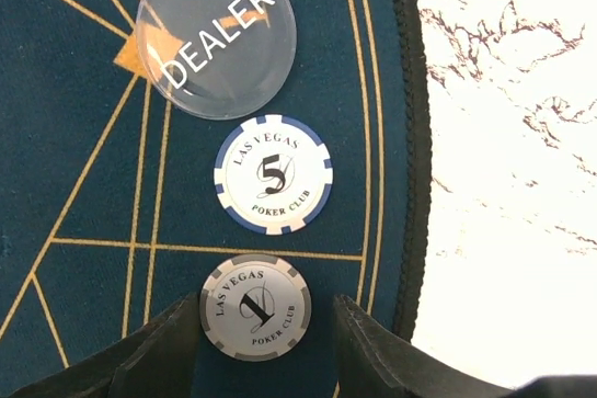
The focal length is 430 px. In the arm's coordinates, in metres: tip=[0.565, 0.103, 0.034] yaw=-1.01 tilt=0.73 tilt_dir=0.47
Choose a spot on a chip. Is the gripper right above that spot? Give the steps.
Chip: at (254, 298)
Where the gripper would land: (264, 302)
Offset right in the picture ~ -0.003 m
Offset up in the picture ~ 0.001 m
Picture right, in the arm's axes = (cos(yaw), sin(yaw)) = (cos(-1.01), sin(-1.01)) = (0.532, -0.847)
Picture up, in the arm's axes = (-sin(yaw), cos(yaw)) = (0.847, 0.532)
Move = offset right * picture right + offset up * picture up = -0.003 * (0.532, -0.847) + 0.001 * (0.847, 0.532) = (-0.001, 0.003) m
Goal = tip + move = (0.565, 0.103) + (-0.001, 0.003) = (0.564, 0.106) m
Length of the move = sqrt((-0.001)**2 + 0.003**2) = 0.003 m
Lined up (within 0.02 m)? 0.003 < 0.02, so yes
